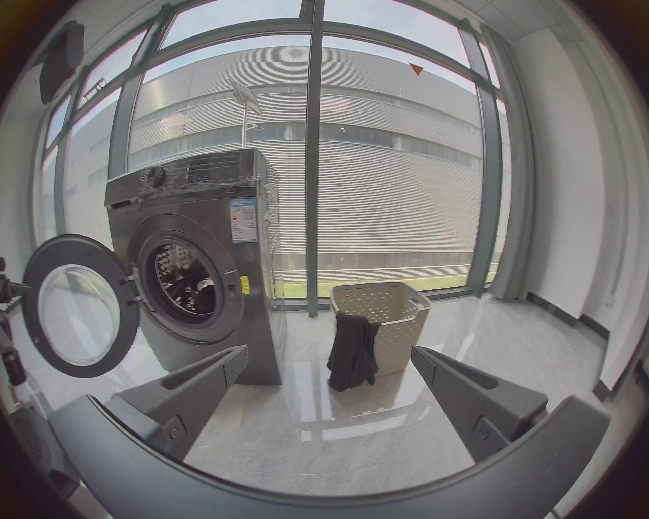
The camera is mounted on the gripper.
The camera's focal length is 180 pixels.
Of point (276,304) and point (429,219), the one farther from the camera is point (429,219).
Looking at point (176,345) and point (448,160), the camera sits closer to point (176,345).
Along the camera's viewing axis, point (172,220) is thirty-nine centimetres out.
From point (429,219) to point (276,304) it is one hundred seventeen centimetres.
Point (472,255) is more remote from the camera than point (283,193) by thirty-two centimetres.
